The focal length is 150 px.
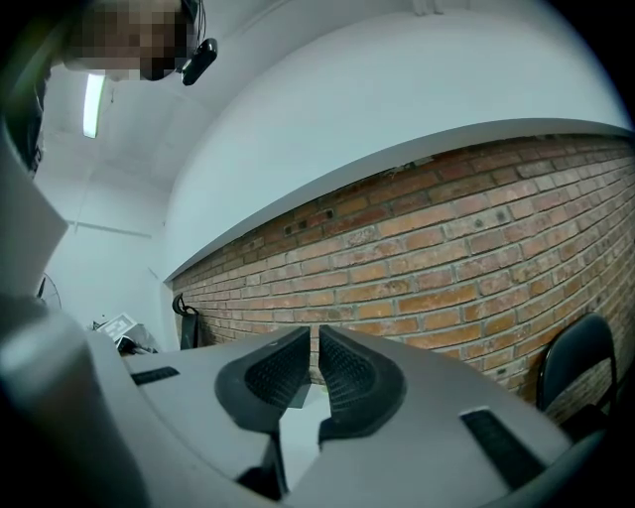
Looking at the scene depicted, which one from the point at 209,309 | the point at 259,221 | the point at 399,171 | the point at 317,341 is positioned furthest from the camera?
the point at 209,309

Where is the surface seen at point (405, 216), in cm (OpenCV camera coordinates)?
(27.1, -10.9, 41.6)

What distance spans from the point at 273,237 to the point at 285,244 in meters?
0.09

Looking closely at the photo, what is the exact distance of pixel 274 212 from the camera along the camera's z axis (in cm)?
57.8

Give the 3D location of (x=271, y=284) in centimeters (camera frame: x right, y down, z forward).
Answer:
(-20.6, 14.5, 65.1)

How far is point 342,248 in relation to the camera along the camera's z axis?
1.660 ft

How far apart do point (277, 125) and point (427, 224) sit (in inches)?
27.89

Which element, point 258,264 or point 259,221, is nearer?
point 259,221

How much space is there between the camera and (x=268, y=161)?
0.53 meters

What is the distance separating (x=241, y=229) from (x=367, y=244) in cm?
56.7

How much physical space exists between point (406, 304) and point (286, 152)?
0.65 meters

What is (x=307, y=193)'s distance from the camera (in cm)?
49.5

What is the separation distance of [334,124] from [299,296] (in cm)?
62.9

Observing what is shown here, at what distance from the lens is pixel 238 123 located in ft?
2.33

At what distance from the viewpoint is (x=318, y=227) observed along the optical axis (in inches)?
22.08

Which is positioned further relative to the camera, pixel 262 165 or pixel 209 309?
pixel 209 309

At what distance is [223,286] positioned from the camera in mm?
864

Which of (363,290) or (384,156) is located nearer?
(384,156)

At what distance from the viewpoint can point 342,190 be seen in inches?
20.80

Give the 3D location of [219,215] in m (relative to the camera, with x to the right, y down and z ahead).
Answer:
(-0.497, -0.185, 0.677)

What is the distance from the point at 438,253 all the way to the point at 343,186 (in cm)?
36.3

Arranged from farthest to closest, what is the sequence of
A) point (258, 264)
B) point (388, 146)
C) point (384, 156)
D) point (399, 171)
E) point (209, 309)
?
point (209, 309)
point (258, 264)
point (399, 171)
point (384, 156)
point (388, 146)

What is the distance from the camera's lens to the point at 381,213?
0.45 metres
